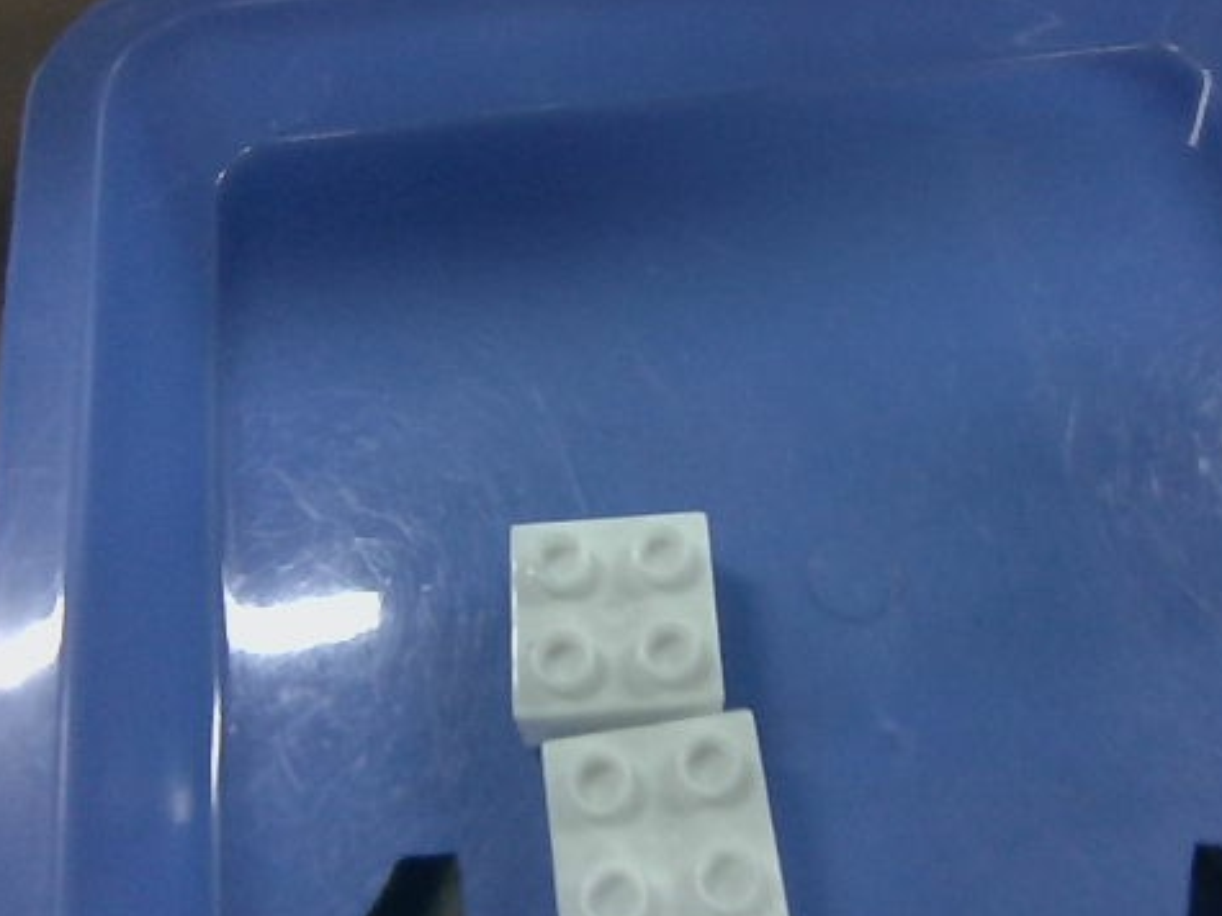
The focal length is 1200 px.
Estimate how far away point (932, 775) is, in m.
0.198
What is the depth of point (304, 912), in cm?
18.5
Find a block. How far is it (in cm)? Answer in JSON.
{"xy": [659, 809], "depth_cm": 17.6}
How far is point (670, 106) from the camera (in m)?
0.261
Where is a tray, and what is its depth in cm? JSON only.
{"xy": [1043, 253], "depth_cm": 24.7}
